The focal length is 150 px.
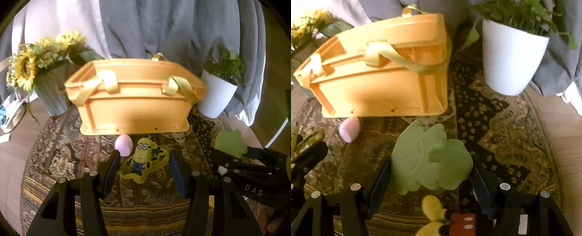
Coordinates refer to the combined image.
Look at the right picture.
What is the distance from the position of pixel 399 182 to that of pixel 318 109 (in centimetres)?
37.2

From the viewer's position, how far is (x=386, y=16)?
0.317 meters

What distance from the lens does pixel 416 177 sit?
8.8cm

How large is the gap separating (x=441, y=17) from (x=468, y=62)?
16.2 cm

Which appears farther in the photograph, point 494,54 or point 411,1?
point 411,1

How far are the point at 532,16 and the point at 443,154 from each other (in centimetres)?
25.9

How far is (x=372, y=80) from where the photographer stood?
8.38 inches

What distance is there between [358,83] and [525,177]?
0.313m

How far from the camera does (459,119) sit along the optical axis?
265 millimetres

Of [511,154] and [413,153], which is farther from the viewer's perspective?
[511,154]

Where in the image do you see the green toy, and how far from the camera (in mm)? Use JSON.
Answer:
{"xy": [430, 165], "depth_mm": 87}

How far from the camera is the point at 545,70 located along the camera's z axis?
0.273 m

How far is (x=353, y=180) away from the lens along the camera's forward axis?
196 mm

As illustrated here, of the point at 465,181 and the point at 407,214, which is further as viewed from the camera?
the point at 465,181

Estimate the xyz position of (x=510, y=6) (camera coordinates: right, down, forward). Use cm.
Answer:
(13.0, -19.1, 17.2)

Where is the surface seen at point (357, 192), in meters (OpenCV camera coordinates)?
(-0.044, 0.042, 0.066)

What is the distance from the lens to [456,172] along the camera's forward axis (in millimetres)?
93

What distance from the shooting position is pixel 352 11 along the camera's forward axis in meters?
0.316
